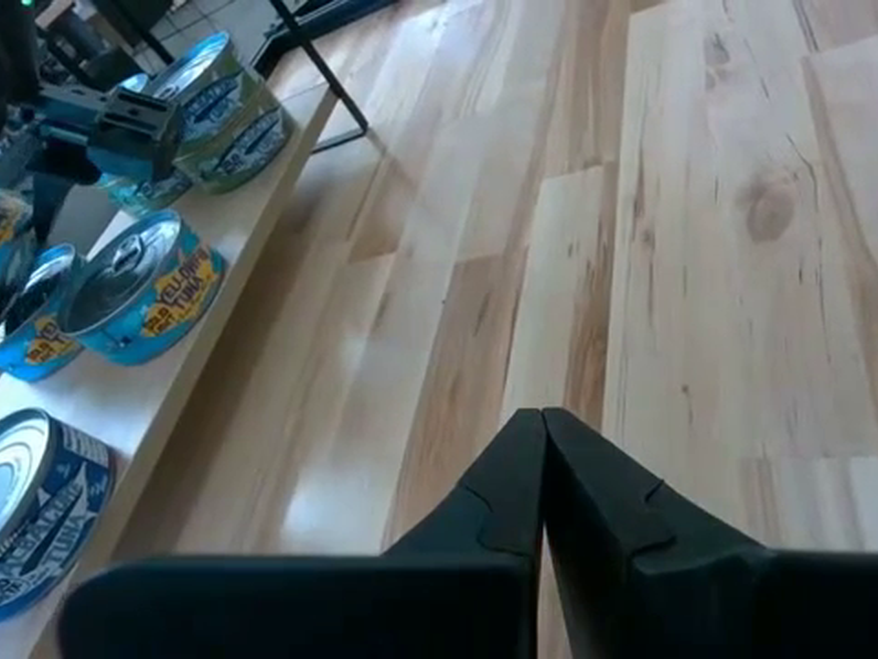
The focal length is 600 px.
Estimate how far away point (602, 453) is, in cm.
8.5
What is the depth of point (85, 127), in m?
0.28
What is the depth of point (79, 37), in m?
3.28
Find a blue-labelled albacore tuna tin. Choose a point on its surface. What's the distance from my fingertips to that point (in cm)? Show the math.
Where the fingertips would meet: pixel (547, 438), depth ≈ 11.0 cm
Blue-labelled albacore tuna tin: pixel (145, 290), depth ≈ 28.8 cm
Forward = object depth - fingertip depth = 28.8 - 11.0 = 17.8 cm
Right of the fingertips ≈ -18.0 cm
Down from the fingertips ≈ -4.1 cm
Total distance = sqrt(forward^2 + right^2 + down^2) = sqrt(17.8^2 + (-18.0)^2 + (-4.1)^2) = 25.6 cm
